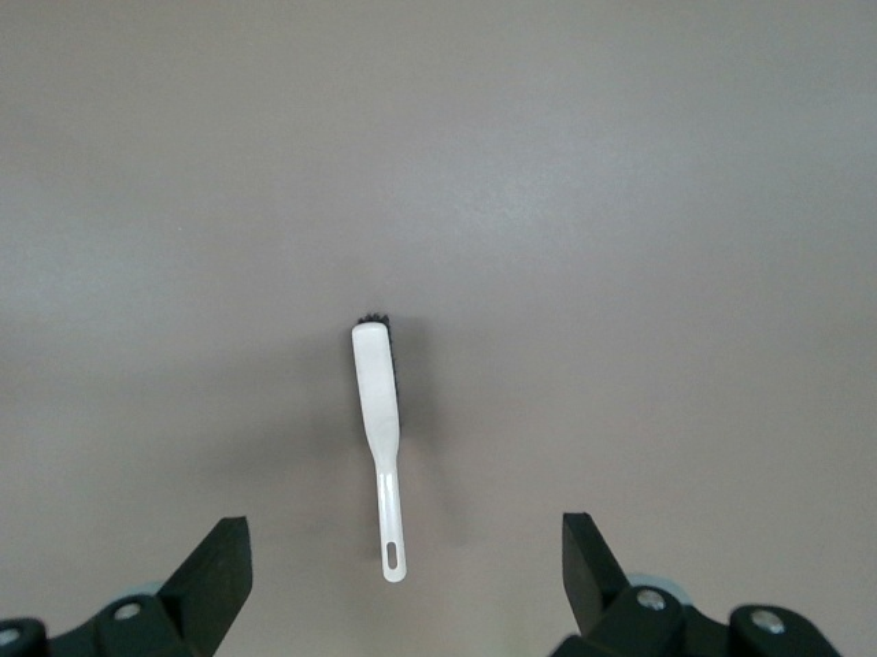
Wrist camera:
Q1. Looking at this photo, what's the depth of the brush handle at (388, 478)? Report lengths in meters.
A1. Around 0.576 m

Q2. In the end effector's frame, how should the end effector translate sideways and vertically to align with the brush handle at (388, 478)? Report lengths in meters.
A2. 0.044 m left, then 0.148 m down

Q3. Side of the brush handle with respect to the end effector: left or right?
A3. Left

